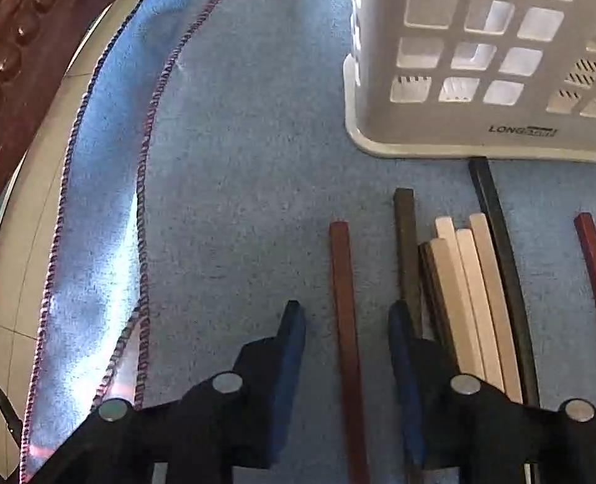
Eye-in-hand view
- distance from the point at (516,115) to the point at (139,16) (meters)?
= 0.167
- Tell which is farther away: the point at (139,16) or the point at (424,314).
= point at (139,16)
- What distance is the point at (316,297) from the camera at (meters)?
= 0.123
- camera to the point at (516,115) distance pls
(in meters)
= 0.117
